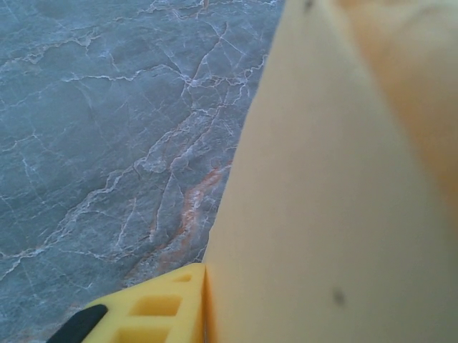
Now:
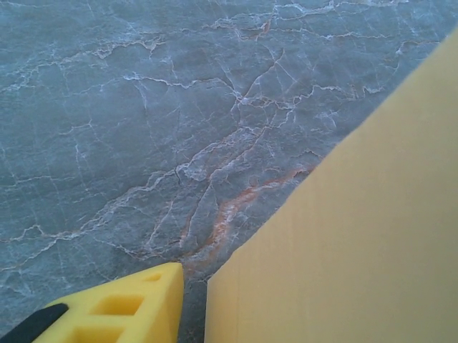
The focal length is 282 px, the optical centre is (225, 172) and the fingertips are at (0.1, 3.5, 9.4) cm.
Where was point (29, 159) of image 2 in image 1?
out of view
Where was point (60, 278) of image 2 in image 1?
[31, 296]
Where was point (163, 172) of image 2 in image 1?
[121, 170]
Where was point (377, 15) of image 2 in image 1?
out of view
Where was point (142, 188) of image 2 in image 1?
[101, 190]
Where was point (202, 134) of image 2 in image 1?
[156, 125]
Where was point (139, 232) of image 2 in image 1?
[106, 235]
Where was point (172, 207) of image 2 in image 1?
[136, 204]
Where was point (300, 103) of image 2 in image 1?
[252, 76]
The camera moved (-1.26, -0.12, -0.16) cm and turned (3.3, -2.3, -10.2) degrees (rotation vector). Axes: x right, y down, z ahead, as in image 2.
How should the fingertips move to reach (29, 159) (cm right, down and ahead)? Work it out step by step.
Match in image 1: out of view, so can't triangulate
Estimated depth ≈ 11.4 cm
Right of the camera = (x − centre x) × depth ÷ focal length = (29 − 225) × 11.4 ÷ 282 = -7.9 cm
Down from the camera = (y − centre y) × depth ÷ focal length = (159 − 172) × 11.4 ÷ 282 = -0.5 cm
From the fingertips = (right, down, depth) − fingertips = (-7.9, -0.5, 11.4) − (0.1, 3.5, 9.4) = (-8.0, -4.0, 2.0) cm
Is that point where the fingertips would close? no
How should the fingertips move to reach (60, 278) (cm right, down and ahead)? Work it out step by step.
Match in image 1: (31, 296)
Lens distortion: small
With the camera's turn undone = (31, 296) rotated by (-3.3, 2.3, 10.2) degrees = (23, 276)
Parallax in x = 23 − 60 = -37 px
Pixels from centre = 23 − 225 = -202 px
Depth = (focal length × move right − pixels from centre × move ahead) ÷ parallax = (282 × (-1.26) − (-202) × (-0.16)) ÷ (-37) = (-355.32 − 32.32) ÷ (-37) = -387.64 ÷ (-37) = 10.5 cm
Right of the camera = (x − centre x) × depth ÷ focal length = (60 − 225) × 10.5 ÷ 282 = -6.1 cm
Down from the camera = (y − centre y) × depth ÷ focal length = (278 − 172) × 10.5 ÷ 282 = 3.9 cm
From the fingertips = (right, down, depth) − fingertips = (-6.1, 3.9, 10.5) − (0.1, 3.5, 9.4) = (-6.2, 0.4, 1.1) cm
Is that point where the fingertips would close? no
